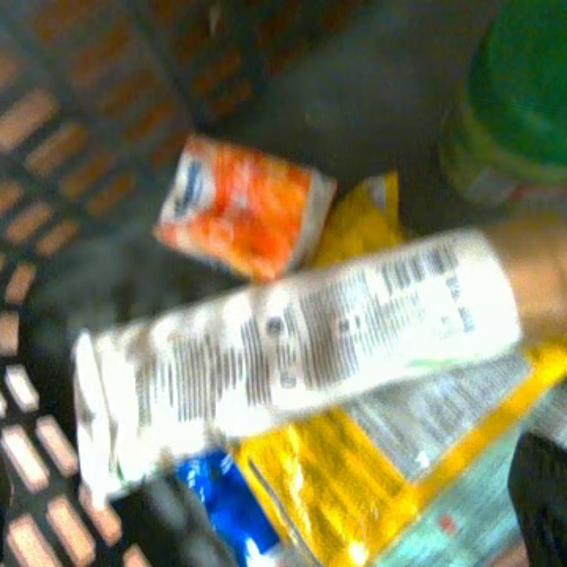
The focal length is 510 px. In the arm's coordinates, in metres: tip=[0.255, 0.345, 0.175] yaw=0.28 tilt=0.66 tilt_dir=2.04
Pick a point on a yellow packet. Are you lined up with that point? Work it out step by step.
Yellow packet: at (347, 471)
Spot straight below the gripper: (300, 423)
Offset right in the picture ~ 0.018 m
Offset up in the picture ~ -0.021 m
Picture right, in the arm's axes = (cos(yaw), sin(yaw)) = (cos(0.28), sin(0.28)) = (0.961, 0.276)
Picture up, in the arm's axes = (-sin(yaw), cos(yaw)) = (-0.276, 0.961)
Move = offset right * picture right + offset up * picture up = 0.018 * (0.961, 0.276) + (-0.021) * (-0.276, 0.961) = (0.023, -0.015) m
Goal = tip + move = (0.255, 0.345) + (0.023, -0.015) = (0.278, 0.330) m
Length of the move = sqrt(0.023**2 + (-0.015)**2) = 0.027 m
Lined up (within 0.02 m)? 0.027 >= 0.02, so no
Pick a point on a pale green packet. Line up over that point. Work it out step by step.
Pale green packet: at (462, 529)
Spot straight below the gripper: (300, 423)
Offset right in the picture ~ 0.062 m
Offset up in the picture ~ -0.042 m
Picture right, in the arm's axes = (cos(yaw), sin(yaw)) = (cos(0.28), sin(0.28)) = (0.961, 0.276)
Picture up, in the arm's axes = (-sin(yaw), cos(yaw)) = (-0.276, 0.961)
Move = offset right * picture right + offset up * picture up = 0.062 * (0.961, 0.276) + (-0.042) * (-0.276, 0.961) = (0.071, -0.023) m
Goal = tip + move = (0.255, 0.345) + (0.071, -0.023) = (0.326, 0.322) m
Length of the move = sqrt(0.071**2 + (-0.023)**2) = 0.075 m
Lined up to begin with (within 0.02 m)? 0.075 >= 0.02, so no
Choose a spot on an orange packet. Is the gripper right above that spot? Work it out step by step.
Orange packet: at (249, 202)
Spot straight below the gripper: (300, 423)
Offset right in the picture ~ -0.022 m
Offset up in the picture ~ 0.093 m
Picture right, in the arm's axes = (cos(yaw), sin(yaw)) = (cos(0.28), sin(0.28)) = (0.961, 0.276)
Picture up, in the arm's axes = (-sin(yaw), cos(yaw)) = (-0.276, 0.961)
Move = offset right * picture right + offset up * picture up = -0.022 * (0.961, 0.276) + 0.093 * (-0.276, 0.961) = (-0.047, 0.083) m
Goal = tip + move = (0.255, 0.345) + (-0.047, 0.083) = (0.208, 0.428) m
Length of the move = sqrt((-0.047)**2 + 0.083**2) = 0.095 m
Lined up (within 0.02 m)? 0.095 >= 0.02, so no
